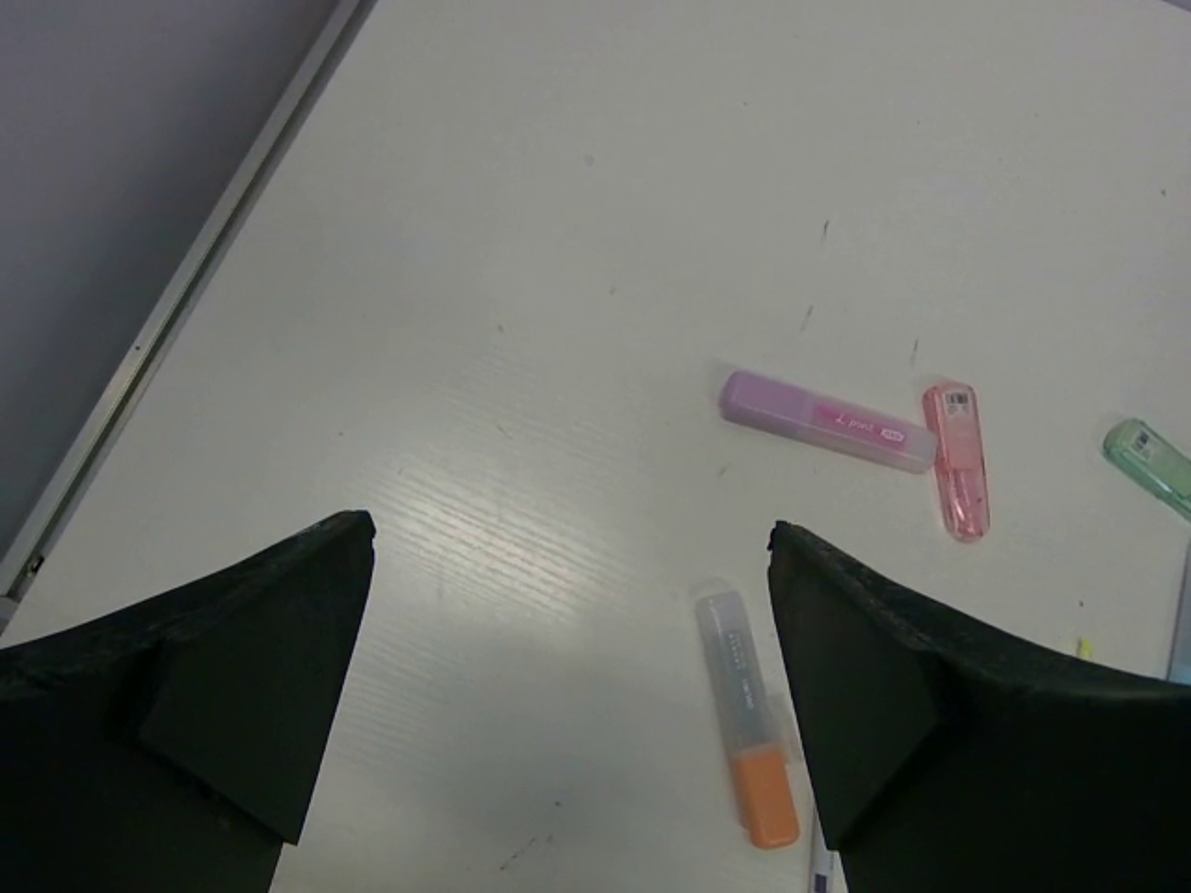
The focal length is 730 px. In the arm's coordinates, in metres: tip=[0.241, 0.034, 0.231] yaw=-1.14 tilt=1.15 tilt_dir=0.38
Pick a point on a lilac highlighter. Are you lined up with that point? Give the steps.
Lilac highlighter: pixel (754, 400)
Going straight down, the gripper lands at: (533, 601)
Gap right in the image ≈ 0.110 m
Gap up in the image ≈ 0.101 m
Image right, in the arm's axes = (cos(yaw), sin(yaw)) = (cos(-1.14), sin(-1.14)) = (0.418, -0.909)
Image up, in the arm's axes = (-sin(yaw), cos(yaw)) = (0.909, 0.418)
Move = gap right × image right + gap up × image up = 0.110 × (0.418, -0.909) + 0.101 × (0.909, 0.418) = (0.138, -0.058) m
Target = tip + move = (0.241, 0.034) + (0.138, -0.058) = (0.379, -0.024) m
Length of the move = √(0.138² + (-0.058)²) = 0.150 m
Lined up (within 0.02 m)? 0.150 ≥ 0.02, so no
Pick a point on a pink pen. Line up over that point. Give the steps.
Pink pen: pixel (950, 404)
Going straight down, the gripper lands at: (533, 601)
Gap right in the image ≈ 0.220 m
Gap up in the image ≈ 0.105 m
Image right, in the arm's axes = (cos(yaw), sin(yaw)) = (cos(-1.14), sin(-1.14)) = (0.418, -0.909)
Image up, in the arm's axes = (-sin(yaw), cos(yaw)) = (0.909, 0.418)
Move = gap right × image right + gap up × image up = 0.220 × (0.418, -0.909) + 0.105 × (0.909, 0.418) = (0.187, -0.156) m
Target = tip + move = (0.241, 0.034) + (0.187, -0.156) = (0.428, -0.122) m
Length of the move = √(0.187² + (-0.156)²) = 0.244 m
Lined up before moving (within 0.02 m)? 0.244 ≥ 0.02, so no
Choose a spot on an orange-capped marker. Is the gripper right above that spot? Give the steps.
Orange-capped marker: pixel (754, 748)
Going straight down, the gripper lands at: (533, 601)
Gap right in the image ≈ 0.105 m
Gap up in the image ≈ -0.068 m
Image right, in the arm's axes = (cos(yaw), sin(yaw)) = (cos(-1.14), sin(-1.14)) = (0.418, -0.909)
Image up, in the arm's axes = (-sin(yaw), cos(yaw)) = (0.909, 0.418)
Move = gap right × image right + gap up × image up = 0.105 × (0.418, -0.909) + (-0.068) × (0.909, 0.418) = (-0.018, -0.124) m
Target = tip + move = (0.241, 0.034) + (-0.018, -0.124) = (0.223, -0.090) m
Length of the move = √((-0.018)² + (-0.124)²) = 0.125 m
Lined up (within 0.02 m)? 0.125 ≥ 0.02, so no
